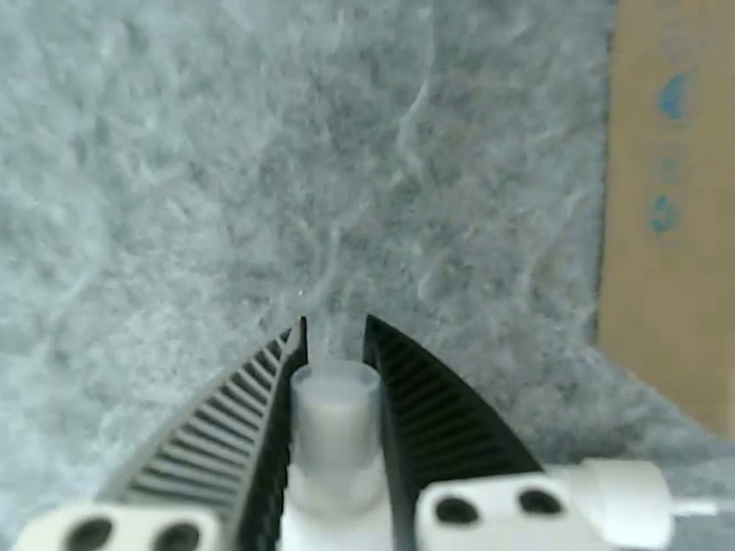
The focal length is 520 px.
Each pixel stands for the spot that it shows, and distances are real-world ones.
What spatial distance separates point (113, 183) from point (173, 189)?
0.01m

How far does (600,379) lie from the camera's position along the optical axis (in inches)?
5.38

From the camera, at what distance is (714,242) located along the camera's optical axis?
3.39 inches

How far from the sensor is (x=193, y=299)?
0.425ft

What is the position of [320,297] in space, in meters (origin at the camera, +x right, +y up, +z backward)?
(-0.011, -0.005, -0.130)

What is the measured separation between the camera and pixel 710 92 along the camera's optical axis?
0.08 m

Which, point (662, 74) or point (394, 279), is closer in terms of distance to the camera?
point (662, 74)

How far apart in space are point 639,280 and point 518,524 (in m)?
0.06

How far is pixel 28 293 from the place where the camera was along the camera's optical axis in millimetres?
129

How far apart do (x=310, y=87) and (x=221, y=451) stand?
79 millimetres

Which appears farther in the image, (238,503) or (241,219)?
(241,219)

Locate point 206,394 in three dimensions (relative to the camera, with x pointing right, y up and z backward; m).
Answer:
(-0.031, -0.023, -0.102)

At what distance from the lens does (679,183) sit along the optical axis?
9.5cm

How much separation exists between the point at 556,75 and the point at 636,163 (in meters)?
0.03

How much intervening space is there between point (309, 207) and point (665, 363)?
0.08 meters

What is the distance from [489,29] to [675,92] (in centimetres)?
4.2

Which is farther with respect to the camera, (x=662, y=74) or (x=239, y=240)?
(x=239, y=240)

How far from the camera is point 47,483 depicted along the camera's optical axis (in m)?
0.14

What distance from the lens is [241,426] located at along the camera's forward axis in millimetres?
96

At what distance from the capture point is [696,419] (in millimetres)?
94

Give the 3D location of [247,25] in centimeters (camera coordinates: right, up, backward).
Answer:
(-2.6, 5.6, -11.4)
